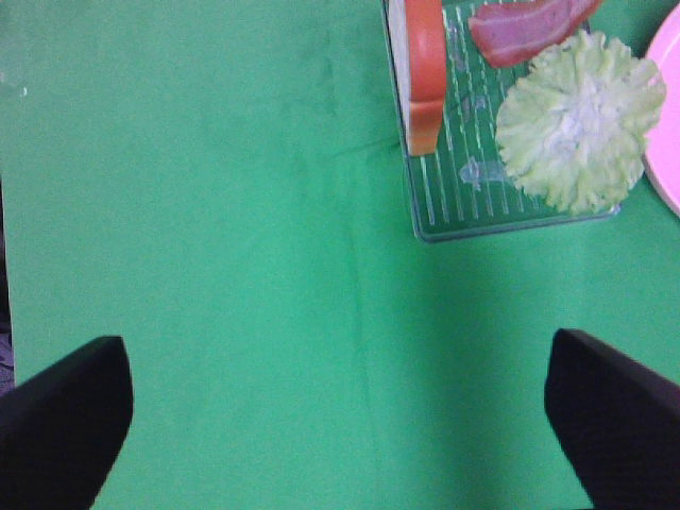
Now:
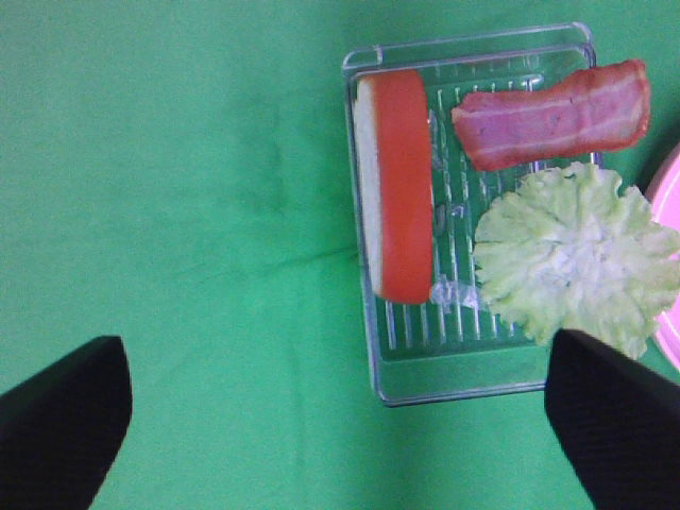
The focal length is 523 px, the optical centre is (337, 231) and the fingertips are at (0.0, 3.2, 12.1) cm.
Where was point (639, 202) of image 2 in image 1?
[621, 48]
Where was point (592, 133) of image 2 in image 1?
[577, 8]
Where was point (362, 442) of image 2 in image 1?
[409, 302]
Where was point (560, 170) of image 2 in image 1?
[558, 46]
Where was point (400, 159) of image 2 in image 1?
out of view
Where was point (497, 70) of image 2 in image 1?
out of view
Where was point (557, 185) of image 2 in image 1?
[557, 60]
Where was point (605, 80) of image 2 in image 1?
out of view
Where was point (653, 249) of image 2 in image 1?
[637, 82]
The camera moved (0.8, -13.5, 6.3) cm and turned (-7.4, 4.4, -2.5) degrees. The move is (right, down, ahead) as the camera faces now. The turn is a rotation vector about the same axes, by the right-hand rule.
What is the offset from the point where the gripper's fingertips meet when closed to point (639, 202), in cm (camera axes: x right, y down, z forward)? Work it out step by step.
Same point in image 1: (621, 48)
Lens distortion: small
Corrected for the turn = (621, 48) rotated by (7.4, -4.4, 2.5) degrees = (593, -11)
Shift in y = -11 - 202 = -213 px
Pixels from centre = -11 - 231 = -242 px
Depth = (focal length × move down - pixels from centre × move ahead) / shift = (523 × (-13.5) - (-242) × 6.3) / (-213) = (-7060.5 - (-1524.6)) / (-213) = -5535.9 / (-213) = 26.0 cm
Right of the camera ≈ 14.8 cm
Down from the camera ≈ -1.4 cm
Offset = (right, down, depth) - fingertips = (14.8, -1.4, 26.0) - (0.0, 3.2, 12.1) = (14.8, -4.6, 13.9) cm
If I closed now, would that point be between the fingertips? no
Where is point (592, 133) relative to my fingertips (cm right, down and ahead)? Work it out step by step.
Same point in image 1: (577, 8)
Lens distortion: small
Corrected for the turn = (577, 8) rotated by (7.4, -4.4, 2.5) degrees = (555, -57)
Shift in y = -57 - 133 = -190 px
Pixels from centre = -57 - 231 = -288 px
Depth = (focal length × move down - pixels from centre × move ahead) / shift = (523 × (-13.5) - (-288) × 6.3) / (-190) = (-7060.5 - (-1814.4)) / (-190) = -5246.1 / (-190) = 27.6 cm
Right of the camera ≈ 13.3 cm
Down from the camera ≈ -5.1 cm
Offset = (right, down, depth) - fingertips = (13.3, -5.1, 27.6) - (0.0, 3.2, 12.1) = (13.3, -8.3, 15.5) cm
If I closed now, would that point be between the fingertips? no
